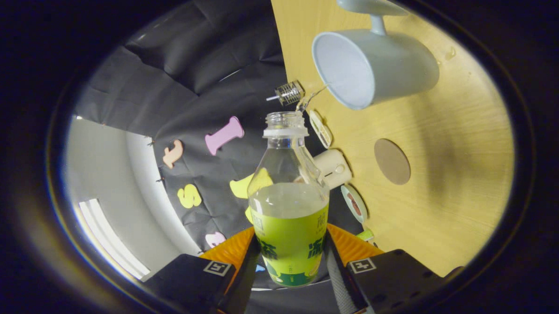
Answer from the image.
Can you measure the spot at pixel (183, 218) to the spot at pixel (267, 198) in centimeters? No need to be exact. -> 141
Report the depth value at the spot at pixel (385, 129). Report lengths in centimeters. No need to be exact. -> 23
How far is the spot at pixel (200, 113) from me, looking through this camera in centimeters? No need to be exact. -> 92
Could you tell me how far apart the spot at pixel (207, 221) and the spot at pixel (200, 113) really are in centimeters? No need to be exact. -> 93
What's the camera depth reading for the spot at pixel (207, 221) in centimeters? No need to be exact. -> 98
